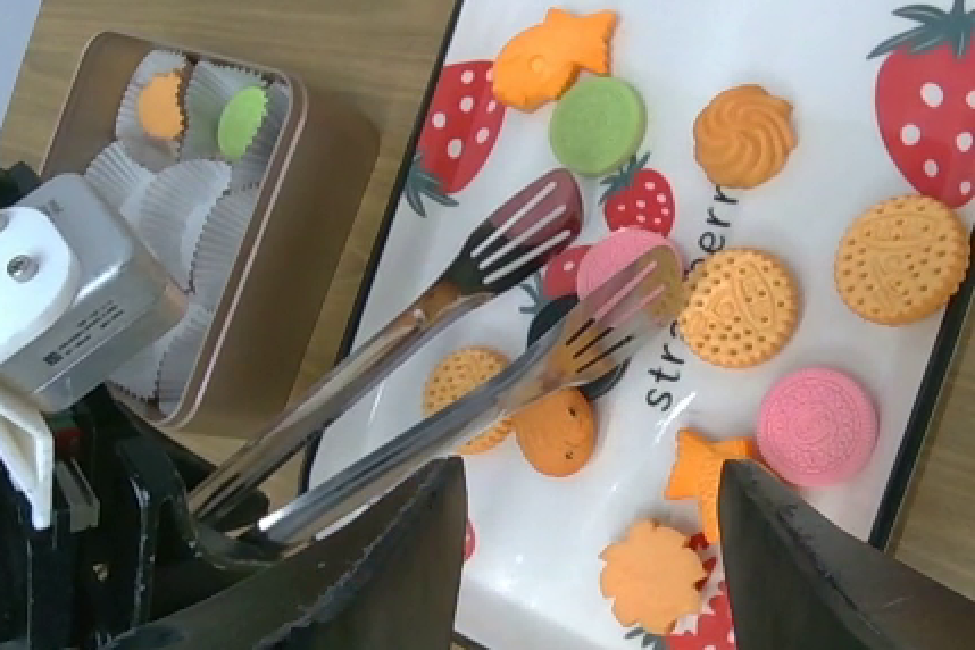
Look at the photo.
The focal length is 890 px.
<question>Would taping a card over the right half of the image leave the orange cookie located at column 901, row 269 mostly uncovered?</question>
<answer>No.</answer>
<question>If the robot kept only the left half of the image, would the orange cookie still be visible?</question>
<answer>No.</answer>
